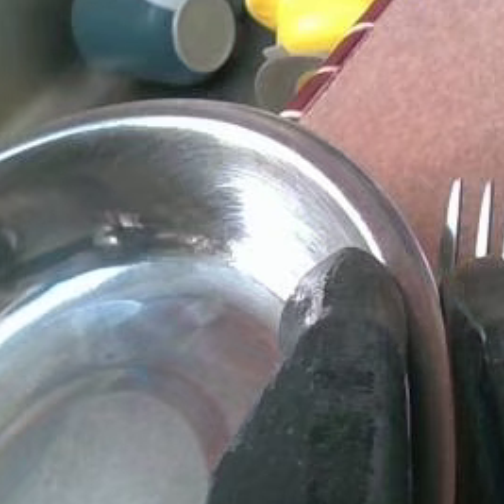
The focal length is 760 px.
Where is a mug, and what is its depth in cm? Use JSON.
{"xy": [159, 25], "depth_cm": 49.3}
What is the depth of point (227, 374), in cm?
14.7
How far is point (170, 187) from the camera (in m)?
0.155
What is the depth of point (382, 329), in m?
0.077
